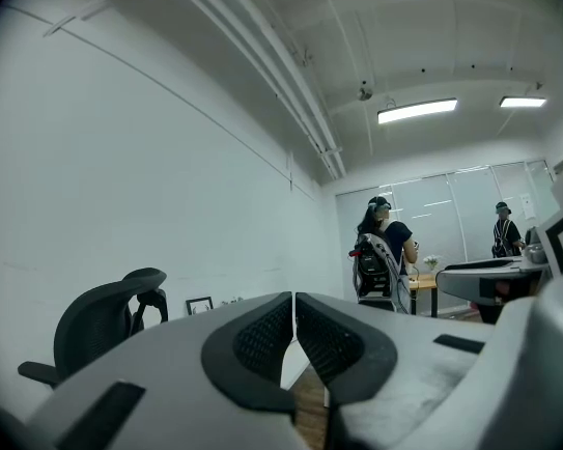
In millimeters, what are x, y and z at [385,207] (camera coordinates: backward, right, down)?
(-1134, 856, -137)

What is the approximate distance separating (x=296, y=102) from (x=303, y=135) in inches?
58.75

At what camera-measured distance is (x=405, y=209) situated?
2.362 metres

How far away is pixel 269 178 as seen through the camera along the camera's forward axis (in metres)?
1.600

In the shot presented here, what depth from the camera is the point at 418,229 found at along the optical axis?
7.246 ft

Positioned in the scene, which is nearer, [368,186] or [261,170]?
[261,170]

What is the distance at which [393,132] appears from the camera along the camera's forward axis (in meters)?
2.592

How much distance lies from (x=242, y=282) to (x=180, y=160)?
2.981ft

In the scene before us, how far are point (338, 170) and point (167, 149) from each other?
2970 millimetres

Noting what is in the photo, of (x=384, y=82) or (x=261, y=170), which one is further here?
(x=384, y=82)

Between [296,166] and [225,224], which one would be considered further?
[296,166]

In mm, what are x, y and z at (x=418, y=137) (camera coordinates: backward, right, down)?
(-2318, 2862, -1840)

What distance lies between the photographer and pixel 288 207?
73.65 inches

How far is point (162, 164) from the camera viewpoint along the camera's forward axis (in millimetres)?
721

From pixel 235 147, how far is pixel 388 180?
9.210 feet

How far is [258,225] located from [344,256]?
2.097m

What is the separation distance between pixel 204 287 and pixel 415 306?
2.734 meters

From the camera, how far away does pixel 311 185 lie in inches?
109.32

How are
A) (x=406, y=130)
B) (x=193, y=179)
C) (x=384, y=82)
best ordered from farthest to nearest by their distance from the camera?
(x=406, y=130) > (x=384, y=82) > (x=193, y=179)

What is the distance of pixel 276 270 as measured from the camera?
1482 millimetres

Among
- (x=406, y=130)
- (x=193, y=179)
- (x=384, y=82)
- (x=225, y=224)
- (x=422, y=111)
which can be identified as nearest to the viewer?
(x=193, y=179)

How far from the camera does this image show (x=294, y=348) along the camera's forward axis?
646 mm

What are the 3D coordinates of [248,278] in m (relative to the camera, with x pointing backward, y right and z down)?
(-1.167, -0.256, 0.409)
